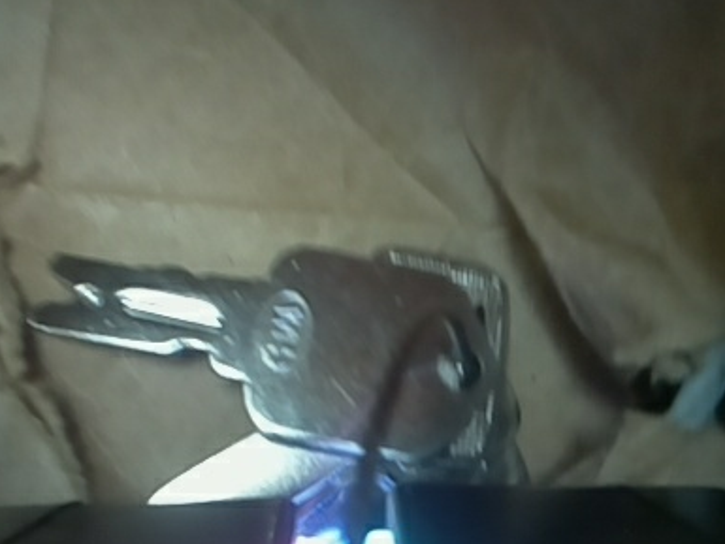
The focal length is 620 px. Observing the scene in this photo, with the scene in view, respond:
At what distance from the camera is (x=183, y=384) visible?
2.80 inches

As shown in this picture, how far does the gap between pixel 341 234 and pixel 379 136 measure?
1.6 cm

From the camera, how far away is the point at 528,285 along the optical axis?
0.081m

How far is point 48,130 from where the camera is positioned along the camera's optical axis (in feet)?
0.244

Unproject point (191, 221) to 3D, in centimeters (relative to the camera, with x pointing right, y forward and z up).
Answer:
(-2.1, 7.7, 0.6)

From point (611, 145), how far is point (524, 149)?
1.1 centimetres

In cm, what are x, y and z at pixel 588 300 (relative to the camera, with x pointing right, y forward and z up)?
(2.8, 7.8, -0.3)

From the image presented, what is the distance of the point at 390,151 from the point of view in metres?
0.088

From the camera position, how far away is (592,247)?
0.259 feet

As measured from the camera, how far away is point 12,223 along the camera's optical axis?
0.229 feet

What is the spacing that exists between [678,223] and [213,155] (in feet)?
0.191

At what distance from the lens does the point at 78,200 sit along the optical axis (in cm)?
7.3

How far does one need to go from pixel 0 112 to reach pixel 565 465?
8.3 centimetres

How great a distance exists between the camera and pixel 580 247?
7.9 cm

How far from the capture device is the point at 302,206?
0.270ft

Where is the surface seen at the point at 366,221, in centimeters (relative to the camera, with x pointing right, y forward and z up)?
(0.1, 8.4, 0.7)

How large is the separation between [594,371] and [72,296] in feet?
0.210

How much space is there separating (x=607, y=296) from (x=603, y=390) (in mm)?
12
